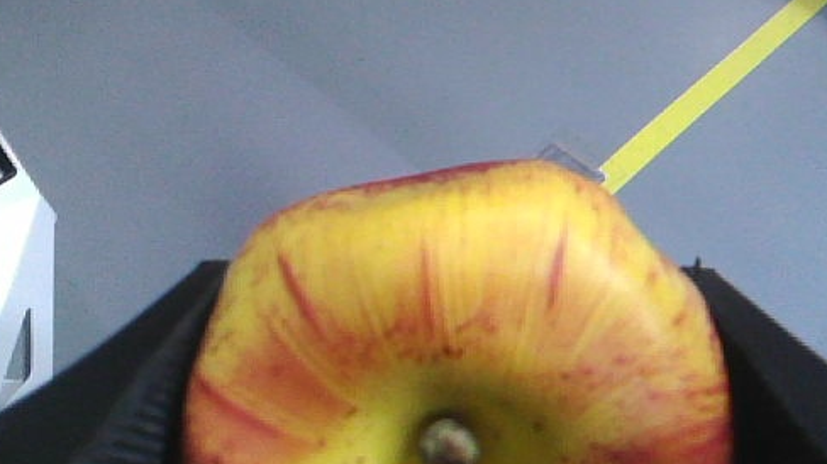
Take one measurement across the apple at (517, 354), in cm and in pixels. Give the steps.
True size ≈ 5.8 cm
Opposite edges: (199, 354), (721, 354)
Size in the image = 721 - 199 = 522 px
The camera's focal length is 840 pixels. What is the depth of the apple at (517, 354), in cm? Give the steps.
Distance = focal length * true size / size in the image = 840 * 5.8 / 522 = 9.3 cm
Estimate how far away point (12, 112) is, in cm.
165.5
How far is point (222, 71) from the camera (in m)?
1.677
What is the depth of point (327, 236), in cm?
9.3
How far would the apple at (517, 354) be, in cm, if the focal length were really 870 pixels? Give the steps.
Distance = focal length * true size / size in the image = 870 * 5.8 / 522 = 9.7 cm
